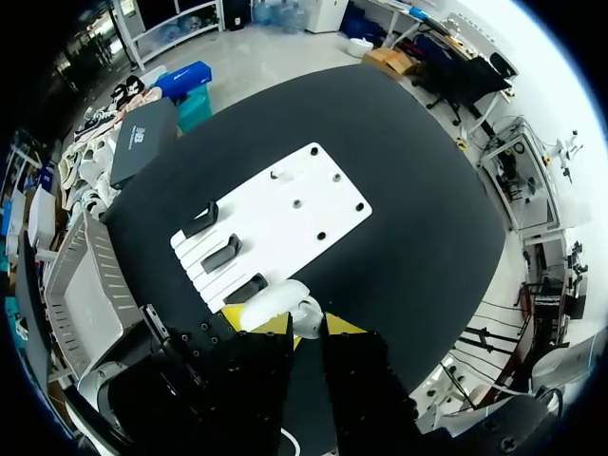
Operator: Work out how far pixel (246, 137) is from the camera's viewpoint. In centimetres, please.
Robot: 31.8 cm.
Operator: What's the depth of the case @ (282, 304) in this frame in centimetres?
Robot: 9.8 cm.
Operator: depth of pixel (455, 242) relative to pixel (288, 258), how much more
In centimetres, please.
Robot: 5.8 cm.
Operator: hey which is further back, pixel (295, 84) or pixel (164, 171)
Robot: Pixel (295, 84).
